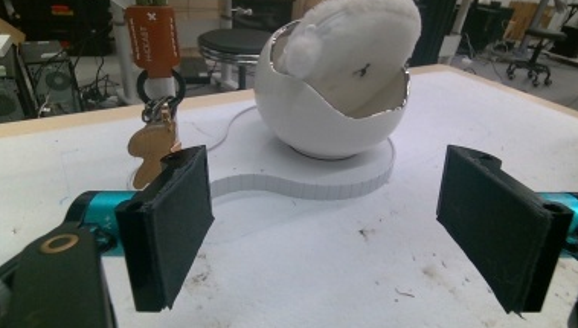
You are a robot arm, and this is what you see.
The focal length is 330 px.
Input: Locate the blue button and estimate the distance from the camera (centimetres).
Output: no blue button visible
Input: Point to a white bowl.
Output: (331, 121)
